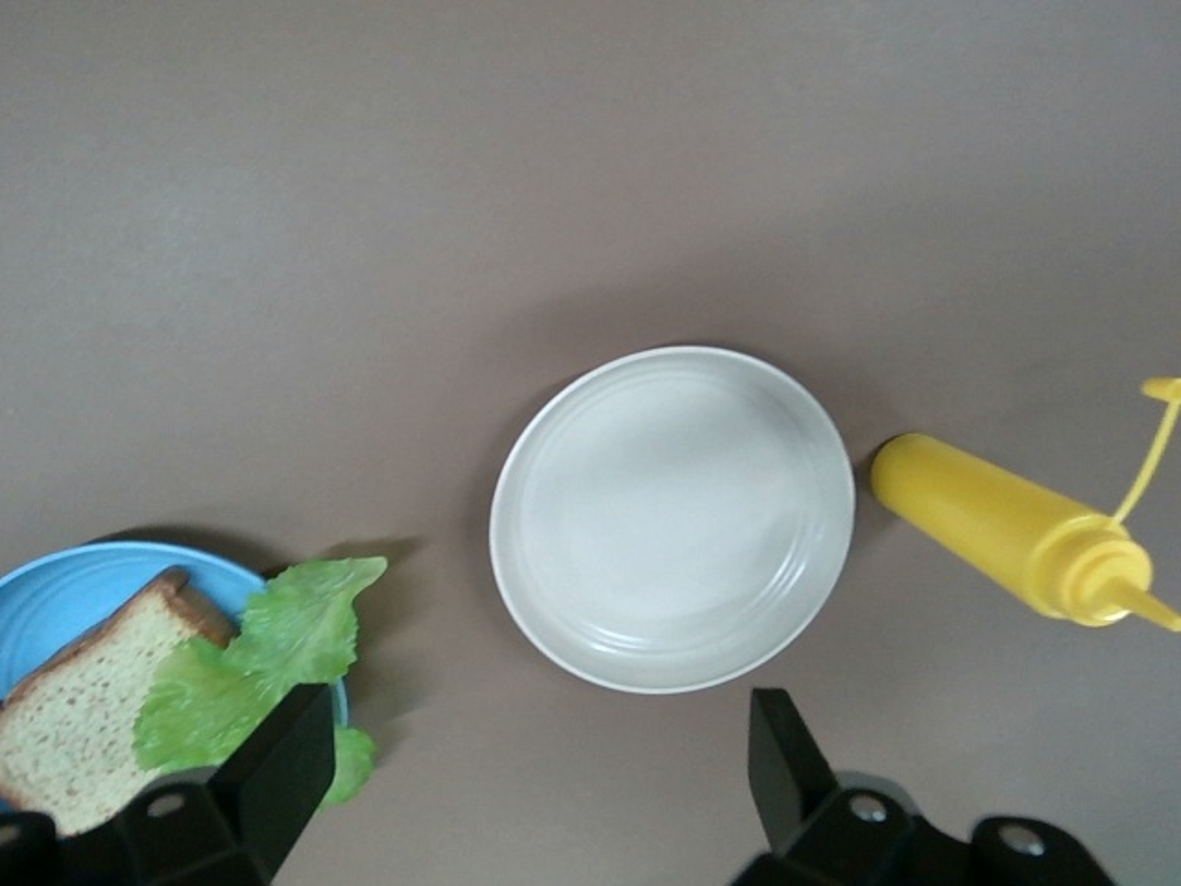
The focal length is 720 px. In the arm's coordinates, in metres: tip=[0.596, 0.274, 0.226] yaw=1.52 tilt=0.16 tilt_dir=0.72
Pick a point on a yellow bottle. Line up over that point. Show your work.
Yellow bottle: at (1067, 558)
Where the gripper would land: (523, 469)
Gap right in the image ≈ 0.209 m
Gap up in the image ≈ -0.011 m
Image right, in the arm's axes = (cos(yaw), sin(yaw)) = (cos(1.52), sin(1.52)) = (0.051, 0.999)
Image up, in the arm's axes = (-sin(yaw), cos(yaw)) = (-0.999, 0.051)
Move = gap right * image right + gap up * image up = 0.209 * (0.051, 0.999) + (-0.011) * (-0.999, 0.051) = (0.022, 0.208) m
Goal = tip + move = (0.596, 0.274) + (0.022, 0.208) = (0.618, 0.482) m
Distance to move = sqrt(0.022^2 + 0.208^2) = 0.209 m
Already lined up (within 0.02 m)? 0.209 >= 0.02, so no
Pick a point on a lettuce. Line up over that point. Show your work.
Lettuce: at (211, 693)
Where the gripper would land: (523, 469)
Gap right in the image ≈ -0.164 m
Gap up in the image ≈ -0.109 m
Image right, in the arm's axes = (cos(yaw), sin(yaw)) = (cos(1.52), sin(1.52)) = (0.051, 0.999)
Image up, in the arm's axes = (-sin(yaw), cos(yaw)) = (-0.999, 0.051)
Move = gap right * image right + gap up * image up = -0.164 * (0.051, 0.999) + (-0.109) * (-0.999, 0.051) = (0.101, -0.169) m
Goal = tip + move = (0.596, 0.274) + (0.101, -0.169) = (0.697, 0.105) m
Distance to move = sqrt(0.101^2 + (-0.169)^2) = 0.197 m
Already lined up (within 0.02 m)? 0.197 >= 0.02, so no
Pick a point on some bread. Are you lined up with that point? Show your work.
Bread: at (67, 718)
Where the gripper would land: (523, 469)
Gap right in the image ≈ -0.239 m
Gap up in the image ≈ -0.123 m
Image right, in the arm's axes = (cos(yaw), sin(yaw)) = (cos(1.52), sin(1.52)) = (0.051, 0.999)
Image up, in the arm's axes = (-sin(yaw), cos(yaw)) = (-0.999, 0.051)
Move = gap right * image right + gap up * image up = -0.239 * (0.051, 0.999) + (-0.123) * (-0.999, 0.051) = (0.111, -0.245) m
Goal = tip + move = (0.596, 0.274) + (0.111, -0.245) = (0.707, 0.029) m
Distance to move = sqrt(0.111^2 + (-0.245)^2) = 0.269 m
Lined up (within 0.02 m)? 0.269 >= 0.02, so no
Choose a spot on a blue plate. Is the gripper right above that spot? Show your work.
Blue plate: at (59, 595)
Where the gripper would land: (523, 469)
Gap right in the image ≈ -0.241 m
Gap up in the image ≈ -0.061 m
Image right, in the arm's axes = (cos(yaw), sin(yaw)) = (cos(1.52), sin(1.52)) = (0.051, 0.999)
Image up, in the arm's axes = (-sin(yaw), cos(yaw)) = (-0.999, 0.051)
Move = gap right * image right + gap up * image up = -0.241 * (0.051, 0.999) + (-0.061) * (-0.999, 0.051) = (0.049, -0.244) m
Goal = tip + move = (0.596, 0.274) + (0.049, -0.244) = (0.645, 0.030) m
Distance to move = sqrt(0.049^2 + (-0.244)^2) = 0.249 m
Lined up (within 0.02 m)? 0.249 >= 0.02, so no
